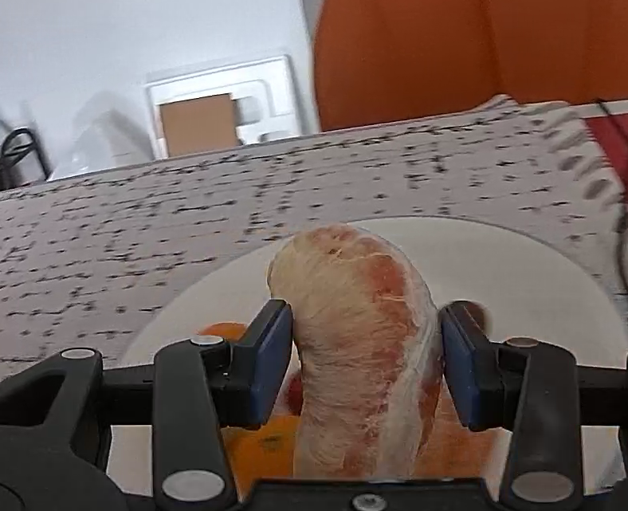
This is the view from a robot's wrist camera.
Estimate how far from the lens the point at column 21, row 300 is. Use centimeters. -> about 37.4 centimeters
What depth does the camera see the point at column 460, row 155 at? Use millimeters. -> about 414 millimeters
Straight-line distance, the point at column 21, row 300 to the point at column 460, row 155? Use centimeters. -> about 32.6 centimeters
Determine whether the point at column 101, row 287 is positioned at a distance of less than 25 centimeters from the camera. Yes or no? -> no
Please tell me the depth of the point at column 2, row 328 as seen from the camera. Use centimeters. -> about 34.7 centimeters
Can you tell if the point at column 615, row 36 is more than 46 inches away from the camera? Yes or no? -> no
